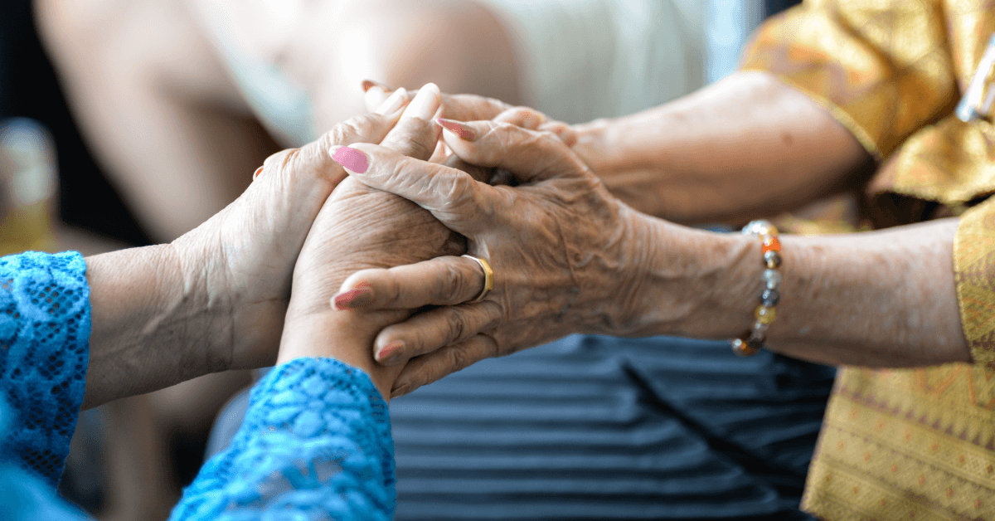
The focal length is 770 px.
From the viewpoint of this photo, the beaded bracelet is 370 mm away.
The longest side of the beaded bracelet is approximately 66 mm.
